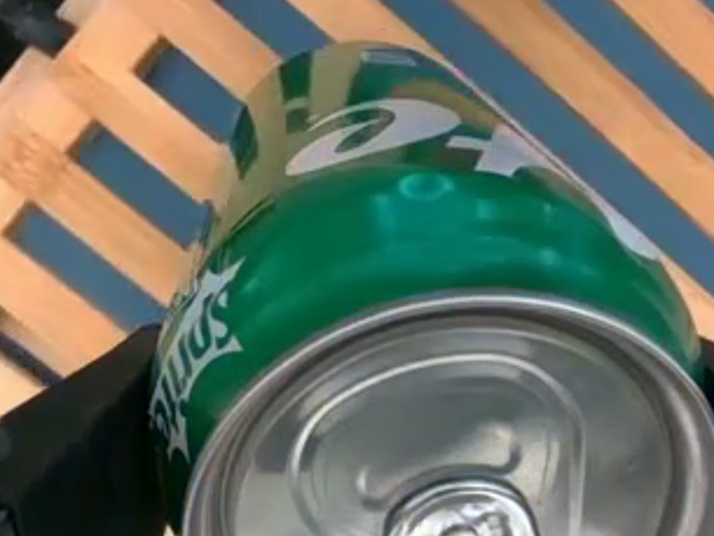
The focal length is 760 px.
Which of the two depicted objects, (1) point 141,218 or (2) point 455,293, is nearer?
(2) point 455,293

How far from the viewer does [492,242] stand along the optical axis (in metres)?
0.077

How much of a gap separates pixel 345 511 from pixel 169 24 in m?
0.144

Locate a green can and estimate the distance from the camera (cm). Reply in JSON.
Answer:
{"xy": [436, 389], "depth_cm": 7.7}

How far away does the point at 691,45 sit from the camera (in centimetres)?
19.6

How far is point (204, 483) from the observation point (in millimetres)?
77

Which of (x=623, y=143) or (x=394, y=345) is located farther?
(x=623, y=143)

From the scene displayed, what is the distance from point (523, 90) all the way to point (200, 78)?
0.086 meters

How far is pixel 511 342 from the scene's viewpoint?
0.076 m

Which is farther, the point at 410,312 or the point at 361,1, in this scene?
the point at 361,1

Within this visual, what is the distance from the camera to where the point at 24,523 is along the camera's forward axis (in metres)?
0.061

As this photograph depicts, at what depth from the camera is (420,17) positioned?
19.7cm

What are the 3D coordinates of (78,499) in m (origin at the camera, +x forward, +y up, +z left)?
(0.070, -0.021, 0.026)

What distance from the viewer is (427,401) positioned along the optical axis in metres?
0.078

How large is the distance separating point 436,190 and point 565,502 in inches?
1.43

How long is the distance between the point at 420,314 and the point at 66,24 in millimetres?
155

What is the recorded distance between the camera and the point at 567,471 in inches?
3.22

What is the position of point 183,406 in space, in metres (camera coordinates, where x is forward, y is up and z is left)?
(0.080, -0.014, 0.018)
